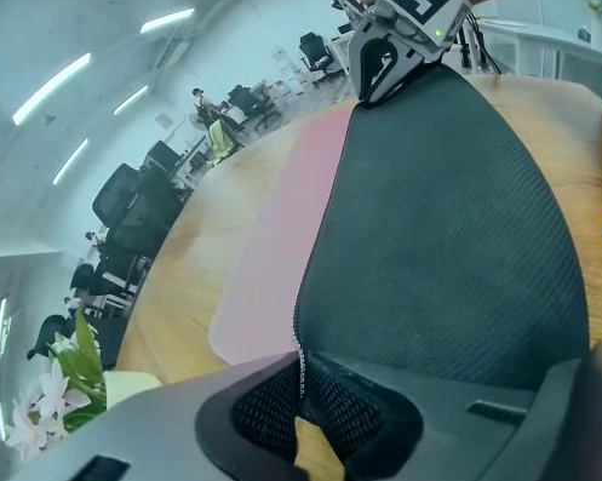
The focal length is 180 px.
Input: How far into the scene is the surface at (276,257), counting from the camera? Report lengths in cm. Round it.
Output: 17cm.
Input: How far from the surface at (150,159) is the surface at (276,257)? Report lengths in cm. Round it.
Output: 340cm.
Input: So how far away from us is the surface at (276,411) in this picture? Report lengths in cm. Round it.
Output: 6cm.
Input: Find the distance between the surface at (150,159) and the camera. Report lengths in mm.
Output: 2279mm.
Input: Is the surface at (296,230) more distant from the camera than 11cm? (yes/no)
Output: Yes.
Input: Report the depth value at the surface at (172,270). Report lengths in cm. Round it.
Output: 32cm.
